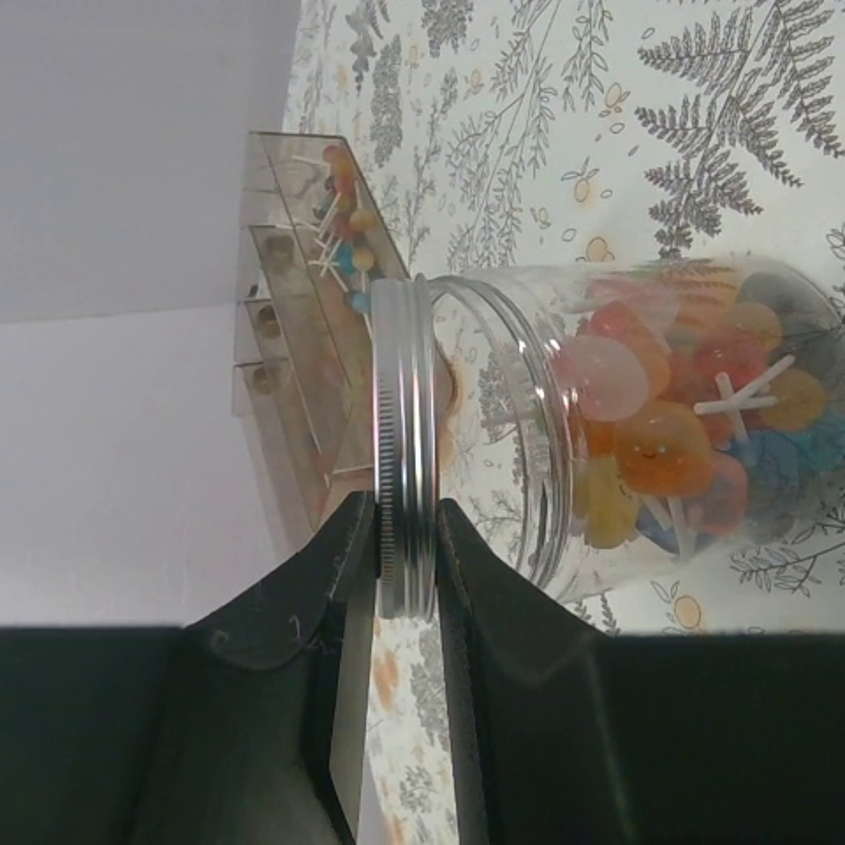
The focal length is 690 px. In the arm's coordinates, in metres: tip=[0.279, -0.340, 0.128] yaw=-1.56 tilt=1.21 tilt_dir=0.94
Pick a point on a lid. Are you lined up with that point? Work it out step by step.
Lid: pixel (400, 300)
Spot straight below the gripper: (495, 495)
Offset right in the image ≈ -0.006 m
Offset up in the image ≈ 0.044 m
Image right, in the arm's axes = (cos(yaw), sin(yaw)) = (cos(-1.56), sin(-1.56)) = (0.011, -1.000)
Image up, in the arm's axes = (-sin(yaw), cos(yaw)) = (1.000, 0.011)
Move = offset right * image right + offset up * image up = -0.006 * (0.011, -1.000) + 0.044 * (1.000, 0.011) = (0.044, 0.006) m
New position = tip + move = (0.279, -0.340) + (0.044, 0.006) = (0.323, -0.334) m
Length of the move = sqrt(0.044^2 + 0.006^2) = 0.044 m
Lined up (within 0.02 m)? 0.044 >= 0.02, so no
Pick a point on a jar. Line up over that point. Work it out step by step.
Jar: pixel (646, 421)
Spot straight below the gripper: (495, 495)
Offset right in the image ≈ 0.015 m
Offset up in the image ≈ 0.018 m
Image right, in the arm's axes = (cos(yaw), sin(yaw)) = (cos(-1.56), sin(-1.56)) = (0.011, -1.000)
Image up, in the arm's axes = (-sin(yaw), cos(yaw)) = (1.000, 0.011)
Move = offset right * image right + offset up * image up = 0.015 * (0.011, -1.000) + 0.018 * (1.000, 0.011) = (0.018, -0.015) m
New position = tip + move = (0.279, -0.340) + (0.018, -0.015) = (0.297, -0.355) m
Length of the move = sqrt(0.018^2 + (-0.015)^2) = 0.023 m
Lined up already (within 0.02 m)? 0.023 >= 0.02, so no
